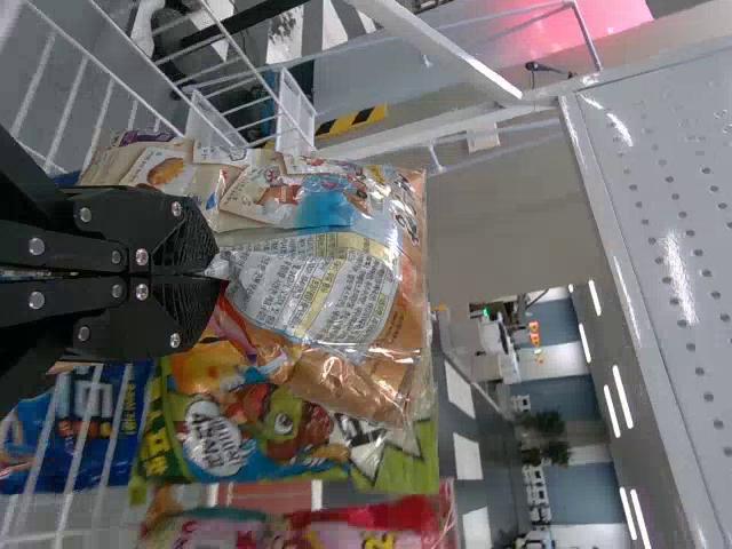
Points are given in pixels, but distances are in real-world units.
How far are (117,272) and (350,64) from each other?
7.390 ft

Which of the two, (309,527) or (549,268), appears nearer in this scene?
(309,527)

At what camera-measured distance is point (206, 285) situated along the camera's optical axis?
0.498 feet

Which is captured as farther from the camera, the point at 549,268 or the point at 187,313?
the point at 549,268

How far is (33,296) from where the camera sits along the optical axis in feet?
0.307

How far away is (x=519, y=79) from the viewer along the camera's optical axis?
164.7 centimetres

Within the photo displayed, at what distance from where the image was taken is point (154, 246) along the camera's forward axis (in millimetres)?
133

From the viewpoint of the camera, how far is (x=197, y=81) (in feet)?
6.536

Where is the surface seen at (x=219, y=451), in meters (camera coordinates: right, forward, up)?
(-0.105, 0.310, -0.124)

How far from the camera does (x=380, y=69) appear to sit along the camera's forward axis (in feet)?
6.689

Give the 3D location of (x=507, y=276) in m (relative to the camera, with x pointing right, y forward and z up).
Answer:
(0.577, 1.912, -0.019)

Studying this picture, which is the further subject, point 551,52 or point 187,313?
point 551,52

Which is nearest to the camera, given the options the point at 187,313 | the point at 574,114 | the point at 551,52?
the point at 187,313

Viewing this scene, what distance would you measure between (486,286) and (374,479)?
1745 millimetres

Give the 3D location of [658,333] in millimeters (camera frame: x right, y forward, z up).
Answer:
(191, 298, -41)

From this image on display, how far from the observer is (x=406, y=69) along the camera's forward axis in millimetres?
1960

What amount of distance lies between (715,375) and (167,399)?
35.7cm

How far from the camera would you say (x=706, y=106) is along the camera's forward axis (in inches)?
13.92

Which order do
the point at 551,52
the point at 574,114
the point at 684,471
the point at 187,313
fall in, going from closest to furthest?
the point at 187,313 < the point at 684,471 < the point at 574,114 < the point at 551,52

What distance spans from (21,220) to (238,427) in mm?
240

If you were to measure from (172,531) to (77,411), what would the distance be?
127mm

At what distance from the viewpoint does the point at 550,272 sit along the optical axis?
187.1 centimetres

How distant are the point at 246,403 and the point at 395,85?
6.233 feet
